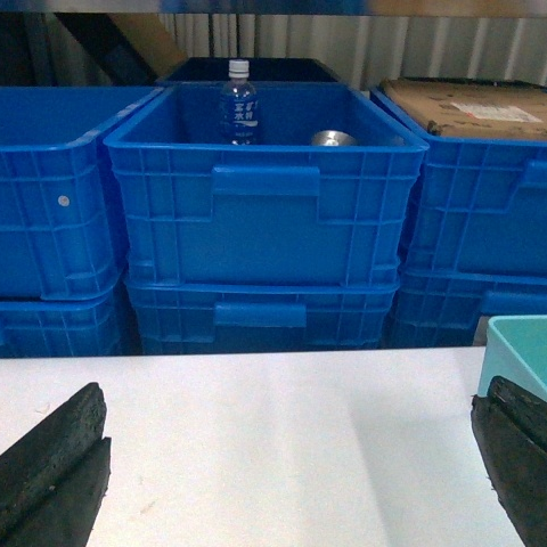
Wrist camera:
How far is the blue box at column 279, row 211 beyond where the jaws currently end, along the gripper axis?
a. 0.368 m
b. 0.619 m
a
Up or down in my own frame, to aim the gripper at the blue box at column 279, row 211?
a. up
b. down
b
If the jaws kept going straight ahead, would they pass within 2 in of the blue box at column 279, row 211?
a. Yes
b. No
b
